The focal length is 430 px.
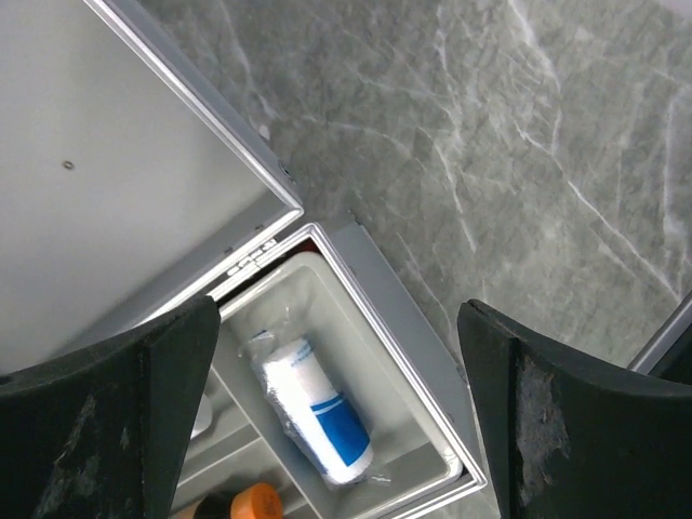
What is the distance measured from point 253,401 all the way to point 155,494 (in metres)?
0.145

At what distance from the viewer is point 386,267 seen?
315mm

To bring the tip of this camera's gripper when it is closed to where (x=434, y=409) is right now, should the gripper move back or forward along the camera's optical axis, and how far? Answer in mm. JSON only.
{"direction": "forward", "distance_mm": 63}

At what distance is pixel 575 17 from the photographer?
273mm

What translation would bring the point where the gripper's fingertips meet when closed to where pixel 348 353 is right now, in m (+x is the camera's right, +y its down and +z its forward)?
(0.000, 0.040, 0.103)

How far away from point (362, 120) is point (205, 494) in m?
0.277

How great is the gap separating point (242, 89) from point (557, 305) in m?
0.281

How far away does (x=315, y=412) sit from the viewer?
0.233m

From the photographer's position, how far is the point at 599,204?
0.290m

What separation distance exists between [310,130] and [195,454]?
232 millimetres

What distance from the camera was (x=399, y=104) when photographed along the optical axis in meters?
0.300

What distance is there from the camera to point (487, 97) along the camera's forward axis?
0.290 m

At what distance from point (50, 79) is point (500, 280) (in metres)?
0.287

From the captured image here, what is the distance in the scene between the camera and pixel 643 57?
271 mm

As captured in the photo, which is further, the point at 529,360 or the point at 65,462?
the point at 529,360

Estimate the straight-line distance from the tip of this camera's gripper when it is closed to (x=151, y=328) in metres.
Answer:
0.064

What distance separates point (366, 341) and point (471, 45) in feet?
0.696

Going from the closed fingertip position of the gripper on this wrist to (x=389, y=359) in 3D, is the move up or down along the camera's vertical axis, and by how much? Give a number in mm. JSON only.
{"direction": "down", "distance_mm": 35}

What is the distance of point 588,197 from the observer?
0.290 m

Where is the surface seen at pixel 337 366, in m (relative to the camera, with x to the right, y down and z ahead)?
(-0.010, 0.065, 0.254)

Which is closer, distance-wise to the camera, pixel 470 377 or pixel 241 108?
pixel 470 377

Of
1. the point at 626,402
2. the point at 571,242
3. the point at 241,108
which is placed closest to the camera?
the point at 626,402

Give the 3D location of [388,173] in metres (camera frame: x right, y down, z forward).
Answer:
(0.025, -0.060, 0.310)

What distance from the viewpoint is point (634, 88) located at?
0.900ft

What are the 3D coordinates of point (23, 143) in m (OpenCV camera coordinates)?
(-0.160, -0.055, 0.203)

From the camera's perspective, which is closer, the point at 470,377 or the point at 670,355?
the point at 470,377

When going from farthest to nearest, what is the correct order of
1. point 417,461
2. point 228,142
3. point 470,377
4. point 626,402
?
point 417,461
point 228,142
point 470,377
point 626,402
